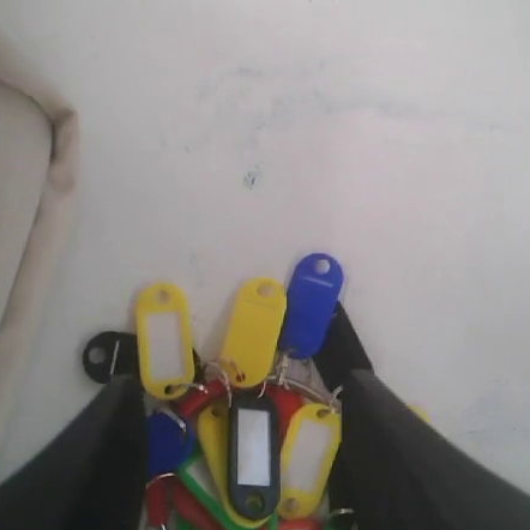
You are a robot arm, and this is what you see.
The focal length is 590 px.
Please tell me if, in the camera image, the end effector must shift up or down to be aimed at the yellow tag at x=313, y=434.
Down.

which way to nudge the arm for the yellow tag at x=313, y=434, left or right
Right.

Determine the axial distance between the fingertips and the yellow tag at x=313, y=434. (in cm)
Approx. 9.5 centimeters.

